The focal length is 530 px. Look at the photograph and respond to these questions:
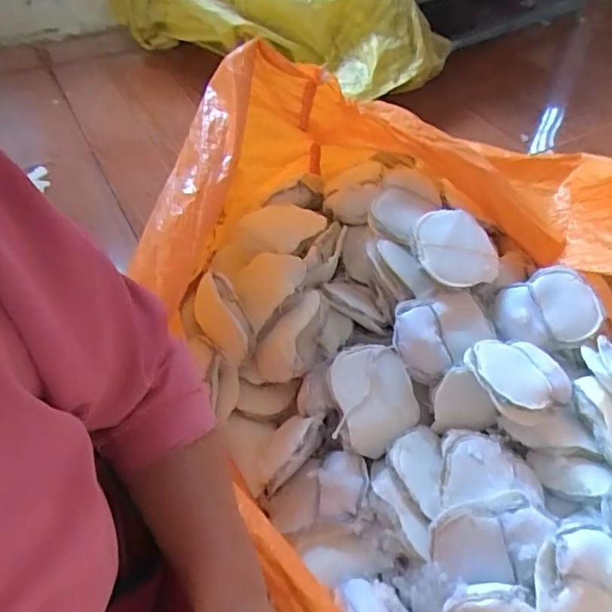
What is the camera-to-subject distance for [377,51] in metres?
1.563

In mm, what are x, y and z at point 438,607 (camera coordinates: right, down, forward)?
(184, 418, 741)

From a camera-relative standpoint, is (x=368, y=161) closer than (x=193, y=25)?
Yes

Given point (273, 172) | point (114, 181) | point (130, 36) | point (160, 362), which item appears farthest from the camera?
point (130, 36)

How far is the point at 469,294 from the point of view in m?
0.900

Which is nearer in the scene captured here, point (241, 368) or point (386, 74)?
point (241, 368)

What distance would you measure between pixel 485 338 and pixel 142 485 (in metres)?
0.664

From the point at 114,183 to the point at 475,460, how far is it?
1.156m

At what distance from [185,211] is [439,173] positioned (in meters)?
0.506

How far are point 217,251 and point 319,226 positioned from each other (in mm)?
204

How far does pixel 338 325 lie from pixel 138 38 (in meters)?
1.398

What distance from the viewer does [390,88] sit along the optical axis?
164.8 centimetres

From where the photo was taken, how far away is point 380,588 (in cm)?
73.0

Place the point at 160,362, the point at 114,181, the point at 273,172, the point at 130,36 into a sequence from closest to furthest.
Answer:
the point at 160,362 → the point at 273,172 → the point at 114,181 → the point at 130,36

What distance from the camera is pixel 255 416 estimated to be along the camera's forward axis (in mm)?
943

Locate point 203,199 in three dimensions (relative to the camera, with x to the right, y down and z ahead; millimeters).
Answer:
(-144, -150, 751)

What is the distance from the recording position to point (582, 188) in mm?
1042

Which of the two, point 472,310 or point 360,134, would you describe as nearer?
point 472,310

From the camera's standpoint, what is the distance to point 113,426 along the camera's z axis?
0.363 m

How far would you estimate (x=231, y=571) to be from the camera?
1.117ft

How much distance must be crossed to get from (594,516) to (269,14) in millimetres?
1375

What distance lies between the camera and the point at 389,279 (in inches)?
36.57

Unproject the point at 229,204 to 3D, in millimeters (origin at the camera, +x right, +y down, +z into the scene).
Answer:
(-152, -201, 1057)
